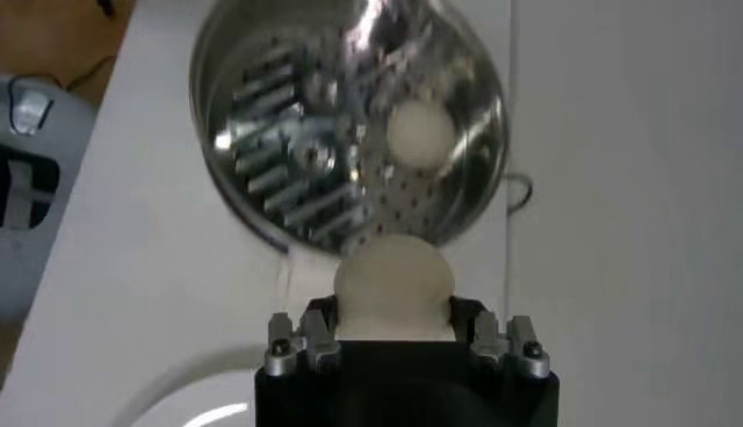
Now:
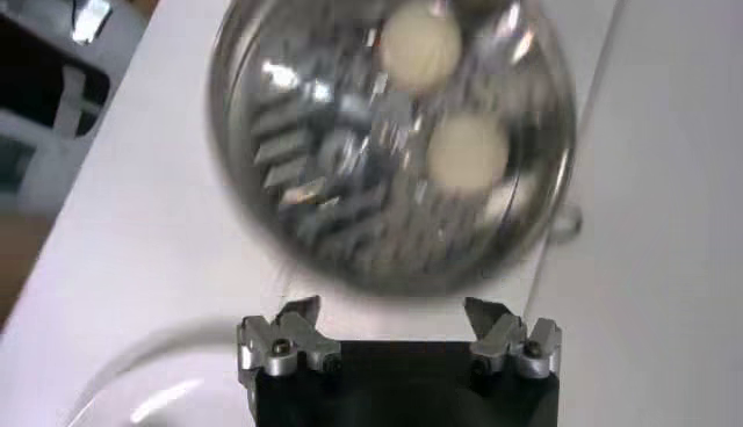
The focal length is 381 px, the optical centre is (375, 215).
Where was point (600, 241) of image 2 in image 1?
[553, 207]
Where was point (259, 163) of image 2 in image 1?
[239, 172]
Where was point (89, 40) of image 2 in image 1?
[31, 132]
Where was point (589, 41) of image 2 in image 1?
[497, 45]
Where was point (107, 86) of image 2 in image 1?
[57, 172]
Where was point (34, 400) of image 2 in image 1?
out of view
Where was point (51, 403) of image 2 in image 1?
out of view
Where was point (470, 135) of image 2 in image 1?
[419, 115]
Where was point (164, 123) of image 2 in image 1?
[136, 173]
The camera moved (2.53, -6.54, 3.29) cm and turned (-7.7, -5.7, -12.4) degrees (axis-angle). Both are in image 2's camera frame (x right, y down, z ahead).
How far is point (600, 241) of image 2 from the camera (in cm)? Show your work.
In image 1: (553, 207)
Lens distortion: small
Without the rotation = (553, 207) rotated by (7.7, 5.7, 12.4) degrees = (605, 199)
Disparity in y = 199 - 241 = -42 px
Pixels from centre = 199 - 215 = -16 px
Depth = (focal length × move down - pixels from centre × move ahead) / disparity = (381 × (-6.54) - (-16) × 3.29) / (-42) = (-2491.74 - (-52.64)) / (-42) = -2439.1 / (-42) = 58.1 cm
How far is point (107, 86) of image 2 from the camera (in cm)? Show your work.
In image 1: (57, 172)
Lens distortion: small
Without the rotation = (57, 172) rotated by (7.7, 5.7, 12.4) degrees = (128, 63)
Disparity in y = 63 - 86 = -23 px
Pixels from centre = 63 - 215 = -152 px
Depth = (focal length × move down - pixels from centre × move ahead) / disparity = (381 × (-6.54) - (-152) × 3.29) / (-23) = (-2491.74 - (-500.08)) / (-23) = -1991.66 / (-23) = 86.6 cm
